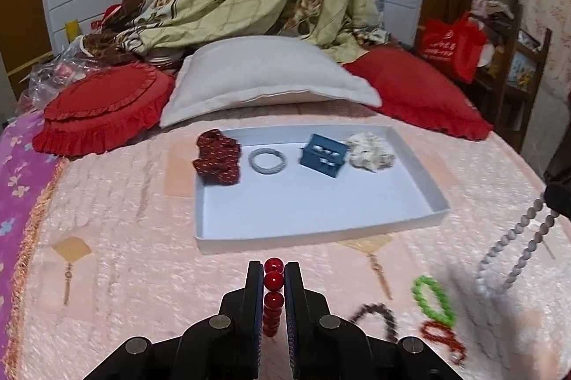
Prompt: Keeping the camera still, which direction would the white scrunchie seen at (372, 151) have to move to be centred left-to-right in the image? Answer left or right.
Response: left

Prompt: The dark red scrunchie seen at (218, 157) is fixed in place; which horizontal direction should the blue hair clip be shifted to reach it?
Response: left

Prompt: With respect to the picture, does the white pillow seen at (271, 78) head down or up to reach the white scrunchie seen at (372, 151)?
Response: down

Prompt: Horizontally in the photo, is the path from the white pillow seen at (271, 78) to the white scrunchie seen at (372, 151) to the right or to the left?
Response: right

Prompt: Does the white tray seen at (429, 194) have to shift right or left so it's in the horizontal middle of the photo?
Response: left

